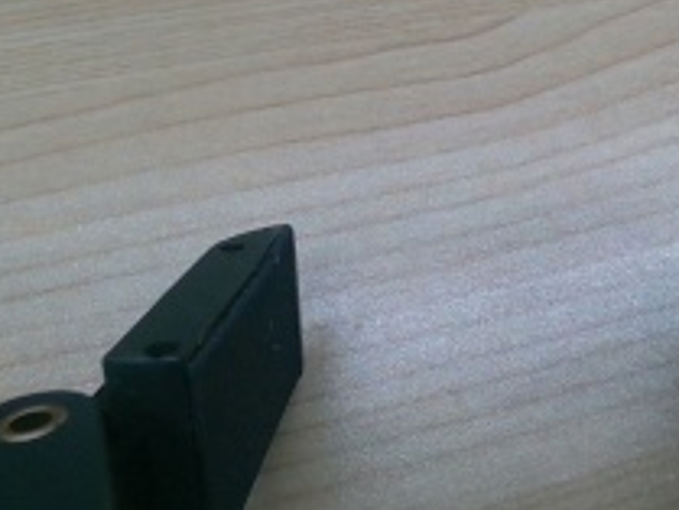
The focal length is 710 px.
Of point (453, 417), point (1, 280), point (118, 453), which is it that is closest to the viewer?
point (118, 453)

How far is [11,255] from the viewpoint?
131mm

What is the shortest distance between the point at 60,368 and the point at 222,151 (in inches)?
1.81

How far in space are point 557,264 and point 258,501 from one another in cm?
6.0

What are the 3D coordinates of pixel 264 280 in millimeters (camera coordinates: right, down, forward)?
(-8, 3, 83)

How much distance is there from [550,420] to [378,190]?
5.0 cm

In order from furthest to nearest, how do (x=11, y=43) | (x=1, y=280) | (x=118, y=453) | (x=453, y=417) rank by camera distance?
(x=11, y=43)
(x=1, y=280)
(x=453, y=417)
(x=118, y=453)

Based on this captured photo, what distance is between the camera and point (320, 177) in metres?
0.130

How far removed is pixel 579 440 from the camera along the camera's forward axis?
10.3 centimetres

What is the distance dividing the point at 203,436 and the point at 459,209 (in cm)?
6.9

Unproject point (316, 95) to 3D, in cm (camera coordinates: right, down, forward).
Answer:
(-0.4, -3.1, 13.9)

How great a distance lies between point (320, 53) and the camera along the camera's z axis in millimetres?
143

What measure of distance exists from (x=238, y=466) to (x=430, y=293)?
50 millimetres

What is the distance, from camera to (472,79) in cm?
13.6

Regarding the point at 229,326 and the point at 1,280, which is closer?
the point at 229,326

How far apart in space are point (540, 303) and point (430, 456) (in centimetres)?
3.1

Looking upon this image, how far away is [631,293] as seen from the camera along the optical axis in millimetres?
112

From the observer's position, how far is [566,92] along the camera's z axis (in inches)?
5.19

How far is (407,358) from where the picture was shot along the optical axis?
0.113 metres

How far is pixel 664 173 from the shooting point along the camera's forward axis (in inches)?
4.77

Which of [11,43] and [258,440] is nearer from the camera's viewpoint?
[258,440]

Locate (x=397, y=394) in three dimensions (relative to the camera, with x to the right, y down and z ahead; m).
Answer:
(0.009, 0.022, 0.110)

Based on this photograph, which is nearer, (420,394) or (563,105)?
(420,394)
